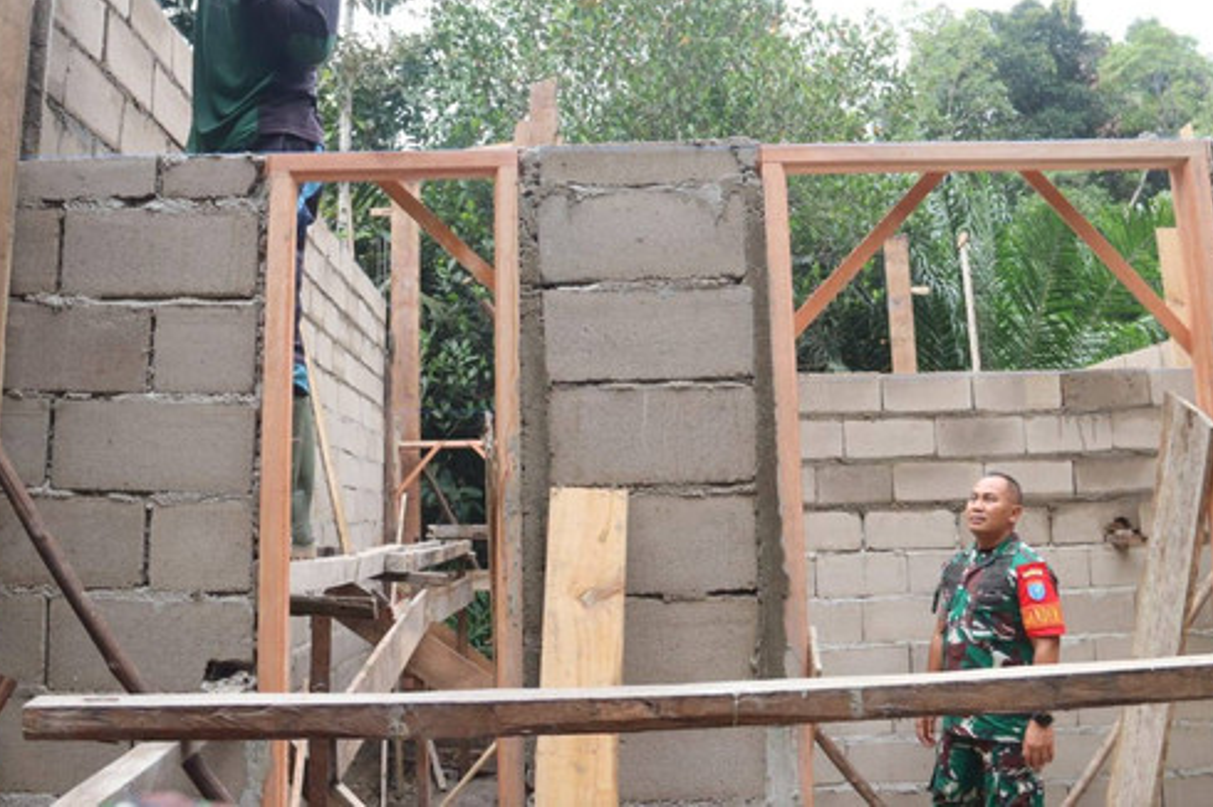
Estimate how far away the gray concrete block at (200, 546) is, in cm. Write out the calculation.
Edge pixels: (148, 546), (254, 545)
True size ≈ 27.9 cm
Size in the image = √((254 - 148)² + (546 - 545)²) = 106 px
Focal length ≈ 1310 px
Distance from the camera = focal length · true size / size in the image = 1310 · 27.9 / 106 = 344.8 cm
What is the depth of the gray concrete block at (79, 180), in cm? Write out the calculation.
Edge pixels: (18, 180), (157, 177)
True size ≈ 38.9 cm
Size in the image = √((157 - 18)² + (180 - 177)²) = 139 px
Distance from the camera = focal length · true size / size in the image = 1310 · 38.9 / 139 = 366.6 cm
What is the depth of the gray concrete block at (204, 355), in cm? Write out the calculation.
Edge pixels: (152, 349), (259, 349)
True size ≈ 28.9 cm
Size in the image = 259 - 152 = 107 px
Distance from the camera = focal length · true size / size in the image = 1310 · 28.9 / 107 = 353.8 cm
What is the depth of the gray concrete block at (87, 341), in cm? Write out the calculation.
Edge pixels: (5, 345), (150, 350)
True size ≈ 39.6 cm
Size in the image = √((150 - 5)² + (350 - 345)²) = 145 px
Distance from the camera = focal length · true size / size in the image = 1310 · 39.6 / 145 = 357.8 cm
